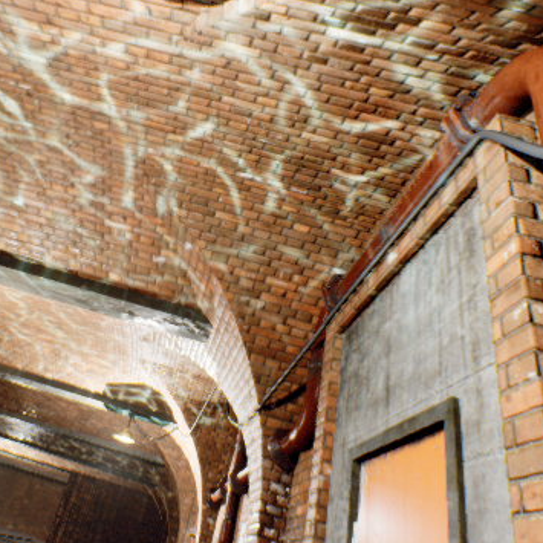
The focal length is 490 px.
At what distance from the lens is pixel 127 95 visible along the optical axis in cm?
347

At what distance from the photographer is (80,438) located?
1369 centimetres

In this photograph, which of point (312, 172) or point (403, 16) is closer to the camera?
point (403, 16)

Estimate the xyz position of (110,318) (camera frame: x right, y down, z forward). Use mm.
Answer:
(-2365, 678, 6921)

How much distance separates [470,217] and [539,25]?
0.89 meters

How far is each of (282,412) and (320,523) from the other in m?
1.63

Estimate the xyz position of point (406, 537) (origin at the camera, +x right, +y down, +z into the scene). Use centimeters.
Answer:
(59, 122, 253)

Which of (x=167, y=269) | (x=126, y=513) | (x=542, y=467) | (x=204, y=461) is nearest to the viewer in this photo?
(x=542, y=467)

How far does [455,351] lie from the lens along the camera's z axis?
2.46 m

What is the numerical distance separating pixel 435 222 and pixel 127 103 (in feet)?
7.63

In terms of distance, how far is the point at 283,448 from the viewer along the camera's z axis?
4917 millimetres

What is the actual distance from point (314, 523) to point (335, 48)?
119 inches

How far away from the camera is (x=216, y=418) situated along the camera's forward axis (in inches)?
359

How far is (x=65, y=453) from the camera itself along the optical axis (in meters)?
17.8

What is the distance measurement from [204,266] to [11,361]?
259 inches

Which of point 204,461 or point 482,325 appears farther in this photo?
point 204,461

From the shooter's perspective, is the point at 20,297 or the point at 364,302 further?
the point at 20,297

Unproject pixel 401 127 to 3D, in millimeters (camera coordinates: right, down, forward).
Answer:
(843, -982, 3409)

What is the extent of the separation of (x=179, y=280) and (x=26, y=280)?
74.6 inches

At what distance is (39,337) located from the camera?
844cm

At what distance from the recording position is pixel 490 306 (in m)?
2.11

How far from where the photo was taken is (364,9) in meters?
2.38

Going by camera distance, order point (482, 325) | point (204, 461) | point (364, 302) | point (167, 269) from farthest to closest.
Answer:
1. point (204, 461)
2. point (167, 269)
3. point (364, 302)
4. point (482, 325)
